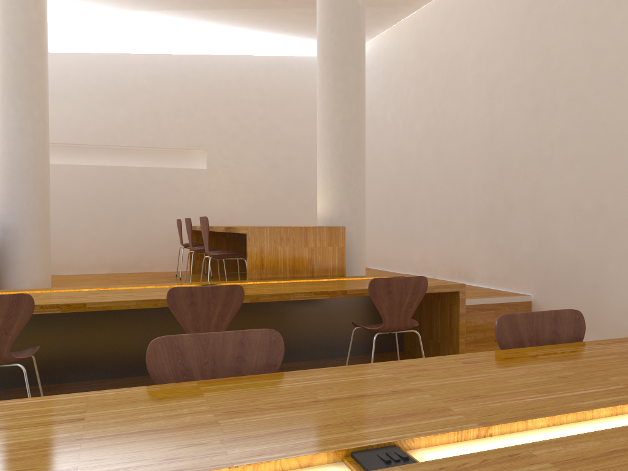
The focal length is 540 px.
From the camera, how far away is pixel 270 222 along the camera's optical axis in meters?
7.72

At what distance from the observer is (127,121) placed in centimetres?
703

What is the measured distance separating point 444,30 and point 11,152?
4.55 metres

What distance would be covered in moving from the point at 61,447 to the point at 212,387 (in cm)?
41

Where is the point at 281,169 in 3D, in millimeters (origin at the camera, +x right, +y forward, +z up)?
(-460, 7766, 941)

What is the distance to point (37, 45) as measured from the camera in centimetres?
500

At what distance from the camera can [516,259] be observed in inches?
195

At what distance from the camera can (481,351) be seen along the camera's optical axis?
428 centimetres

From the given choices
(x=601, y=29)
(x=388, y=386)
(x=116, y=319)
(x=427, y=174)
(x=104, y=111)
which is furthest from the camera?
(x=104, y=111)

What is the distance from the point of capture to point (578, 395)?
1.26 m

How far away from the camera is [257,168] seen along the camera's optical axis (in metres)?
7.64

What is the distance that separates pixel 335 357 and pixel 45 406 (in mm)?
3030

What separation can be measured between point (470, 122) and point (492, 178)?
0.70 m

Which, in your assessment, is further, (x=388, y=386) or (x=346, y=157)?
(x=346, y=157)

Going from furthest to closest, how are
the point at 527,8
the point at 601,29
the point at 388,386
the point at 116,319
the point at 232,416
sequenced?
the point at 527,8
the point at 601,29
the point at 116,319
the point at 388,386
the point at 232,416

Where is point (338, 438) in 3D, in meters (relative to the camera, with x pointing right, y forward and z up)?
(0.04, 1.01, -0.38)

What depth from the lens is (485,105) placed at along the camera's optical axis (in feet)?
17.5

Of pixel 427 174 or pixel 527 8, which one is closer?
pixel 527 8

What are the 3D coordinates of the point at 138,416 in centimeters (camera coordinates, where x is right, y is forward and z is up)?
(-36, 113, -38)

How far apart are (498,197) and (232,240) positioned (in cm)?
339

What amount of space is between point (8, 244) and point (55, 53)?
9.74 ft

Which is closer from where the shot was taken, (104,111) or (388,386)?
(388,386)

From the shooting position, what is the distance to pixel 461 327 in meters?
3.60
